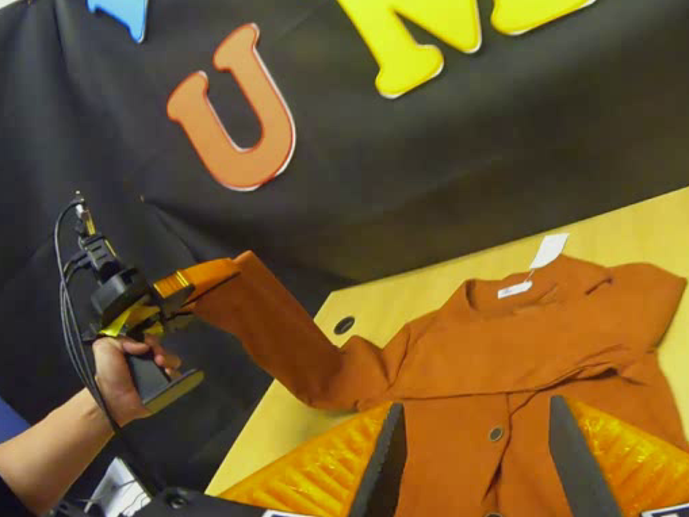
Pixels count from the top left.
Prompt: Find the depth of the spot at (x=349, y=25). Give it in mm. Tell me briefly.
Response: From where the picture was taken, the spot at (x=349, y=25) is about 608 mm away.

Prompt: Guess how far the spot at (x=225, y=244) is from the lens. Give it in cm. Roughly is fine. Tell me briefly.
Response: The camera is separated from the spot at (x=225, y=244) by 106 cm.

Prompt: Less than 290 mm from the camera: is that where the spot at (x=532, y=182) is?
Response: no

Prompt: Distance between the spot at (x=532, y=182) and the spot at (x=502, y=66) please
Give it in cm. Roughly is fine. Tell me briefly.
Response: The distance of the spot at (x=532, y=182) from the spot at (x=502, y=66) is about 22 cm.

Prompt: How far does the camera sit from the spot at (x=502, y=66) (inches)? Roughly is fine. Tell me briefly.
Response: The spot at (x=502, y=66) lies at roughly 21 in from the camera.

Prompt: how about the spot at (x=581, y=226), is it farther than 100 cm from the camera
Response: no

